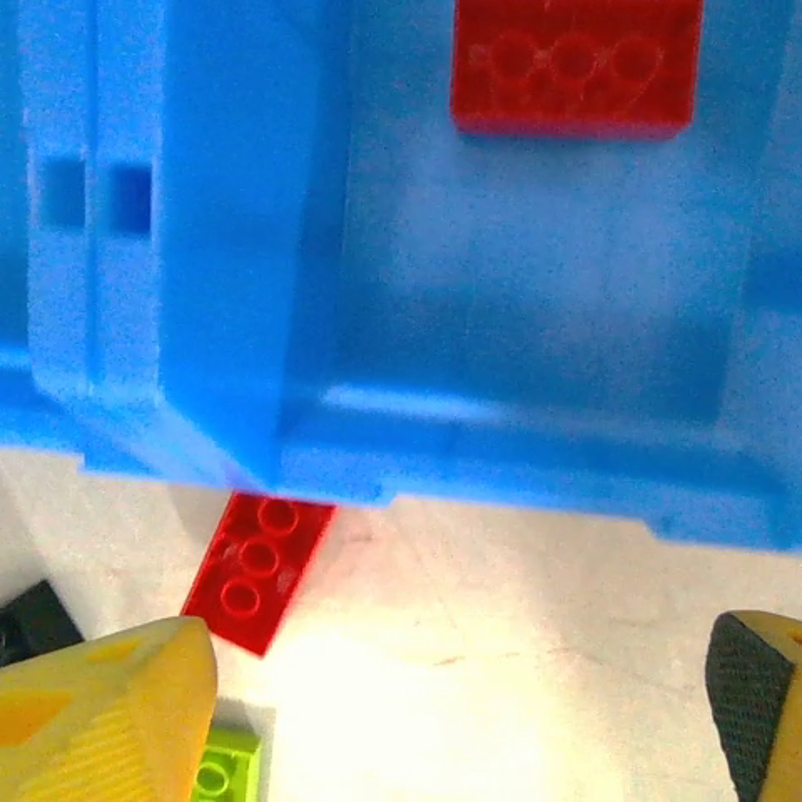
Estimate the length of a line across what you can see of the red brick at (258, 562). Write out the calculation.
Physical size ~ 3.2 cm
Endpoints: (212, 540), (299, 583)
Size in the image = sqrt((299 - 212)**2 + (583 - 540)**2) = 97 px
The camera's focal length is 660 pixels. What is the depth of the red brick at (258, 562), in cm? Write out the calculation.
Distance from the camera = focal length * physical size / size in the image = 660 * 3.2 / 97 = 21.8 cm
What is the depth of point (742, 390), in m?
0.197
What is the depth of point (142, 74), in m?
0.101
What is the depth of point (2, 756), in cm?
5.9
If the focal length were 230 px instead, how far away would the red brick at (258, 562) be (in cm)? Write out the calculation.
Distance from the camera = focal length * physical size / size in the image = 230 * 3.2 / 97 = 7.6 cm
